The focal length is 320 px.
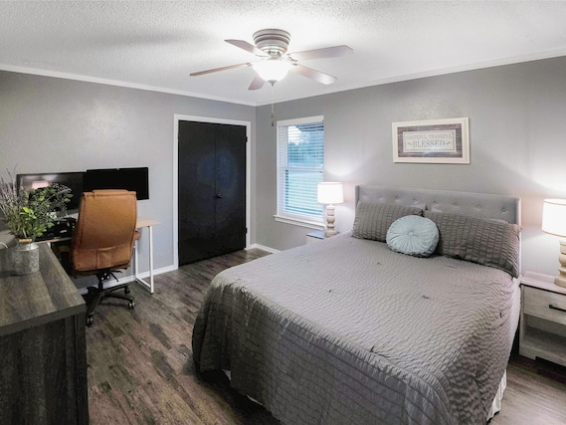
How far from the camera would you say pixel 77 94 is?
330 centimetres

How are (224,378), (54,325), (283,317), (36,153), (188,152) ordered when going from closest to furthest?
(54,325) → (283,317) → (224,378) → (36,153) → (188,152)

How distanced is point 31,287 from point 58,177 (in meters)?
2.19

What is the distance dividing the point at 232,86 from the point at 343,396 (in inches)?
135

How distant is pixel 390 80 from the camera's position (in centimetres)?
354

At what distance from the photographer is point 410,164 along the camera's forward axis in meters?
3.52

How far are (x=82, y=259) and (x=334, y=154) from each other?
119 inches

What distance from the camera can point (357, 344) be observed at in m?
1.45

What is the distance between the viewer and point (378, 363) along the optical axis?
1.36 metres

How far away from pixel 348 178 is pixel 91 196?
283 cm

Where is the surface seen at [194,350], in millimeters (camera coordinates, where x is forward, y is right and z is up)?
(2256, -629, -979)

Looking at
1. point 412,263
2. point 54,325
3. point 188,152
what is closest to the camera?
point 54,325

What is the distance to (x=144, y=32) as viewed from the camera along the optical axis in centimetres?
218

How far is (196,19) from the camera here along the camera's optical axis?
198 centimetres

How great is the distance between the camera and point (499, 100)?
292 centimetres

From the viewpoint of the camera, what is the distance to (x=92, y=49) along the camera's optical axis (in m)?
2.51

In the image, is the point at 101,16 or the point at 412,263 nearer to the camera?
the point at 101,16

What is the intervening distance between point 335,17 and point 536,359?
286cm

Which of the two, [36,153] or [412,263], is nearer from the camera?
[412,263]

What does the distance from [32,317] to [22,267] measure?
55 cm

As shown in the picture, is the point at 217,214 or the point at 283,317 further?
the point at 217,214

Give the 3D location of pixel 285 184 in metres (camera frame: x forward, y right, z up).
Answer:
(4.92, 0.04, 0.43)

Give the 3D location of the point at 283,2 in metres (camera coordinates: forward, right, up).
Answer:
(1.79, 0.00, 1.17)
